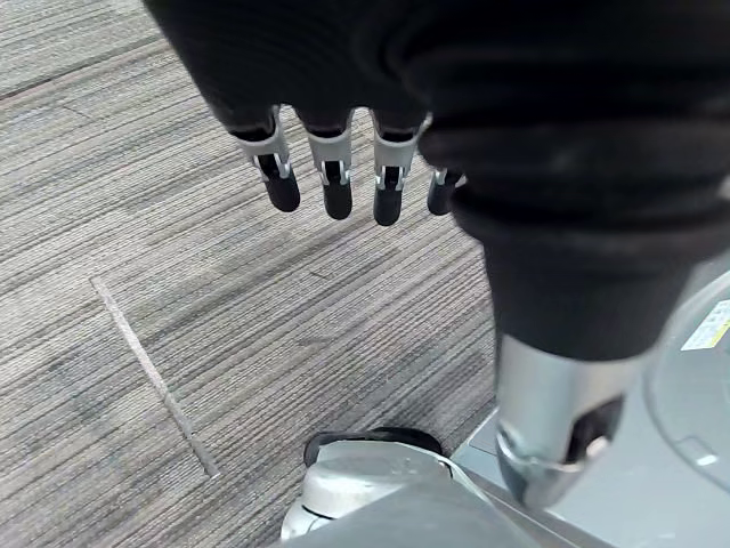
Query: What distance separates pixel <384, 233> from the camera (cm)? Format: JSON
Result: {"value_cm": 55.9}
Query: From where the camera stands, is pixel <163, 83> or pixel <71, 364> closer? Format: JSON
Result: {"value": "pixel <71, 364>"}
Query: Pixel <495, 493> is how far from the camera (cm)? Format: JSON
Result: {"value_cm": 36.5}
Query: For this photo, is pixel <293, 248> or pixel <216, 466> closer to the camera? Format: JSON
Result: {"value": "pixel <216, 466>"}
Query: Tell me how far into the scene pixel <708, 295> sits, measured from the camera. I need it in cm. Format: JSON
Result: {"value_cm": 40.0}
